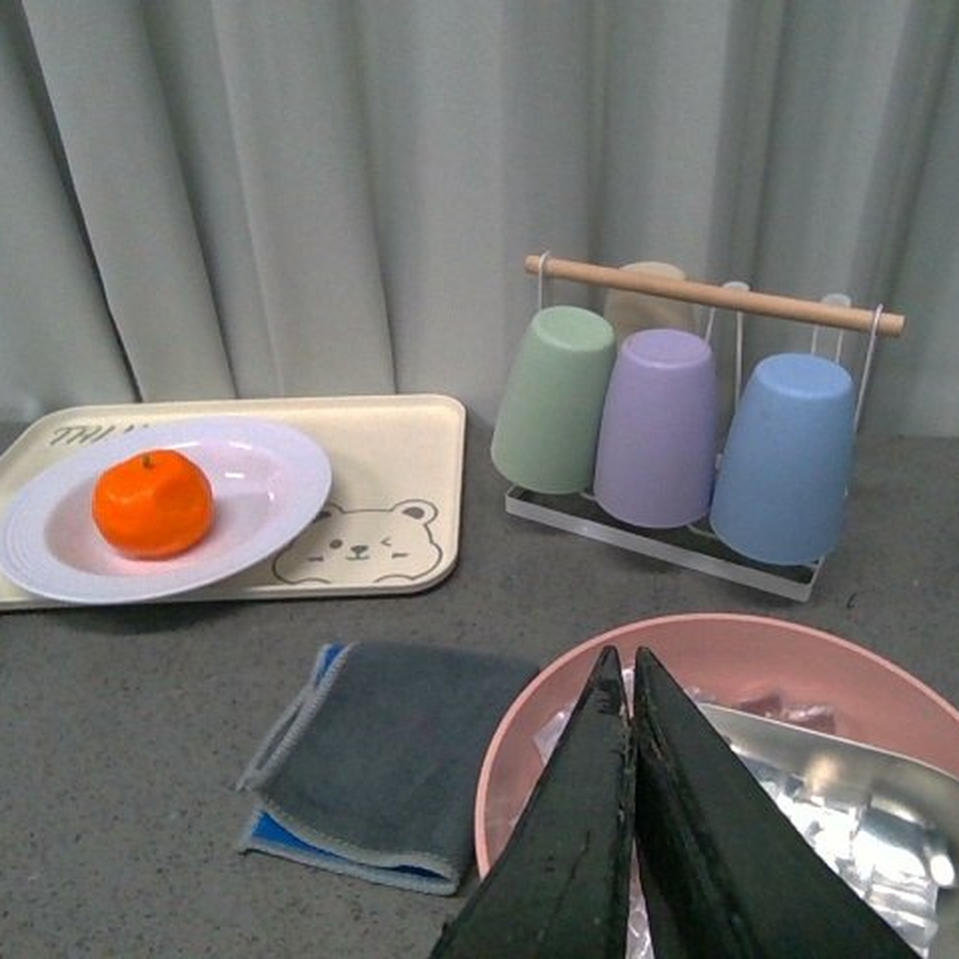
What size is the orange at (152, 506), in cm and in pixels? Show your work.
Physical size ~ 7.1 cm
Endpoints: (136, 457), (169, 555)
Size in the image = sqrt((169 - 136)**2 + (555 - 457)**2) = 103 px
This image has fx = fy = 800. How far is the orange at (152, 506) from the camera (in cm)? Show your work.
Distance = focal length * physical size / size in the image = 800 * 7.1 / 103 = 55.1 cm
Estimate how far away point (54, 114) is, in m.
0.565
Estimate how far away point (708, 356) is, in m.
0.461
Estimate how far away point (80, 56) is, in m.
0.542
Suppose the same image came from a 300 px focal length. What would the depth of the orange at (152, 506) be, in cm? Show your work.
Distance = focal length * physical size / size in the image = 300 * 7.1 / 103 = 20.7 cm
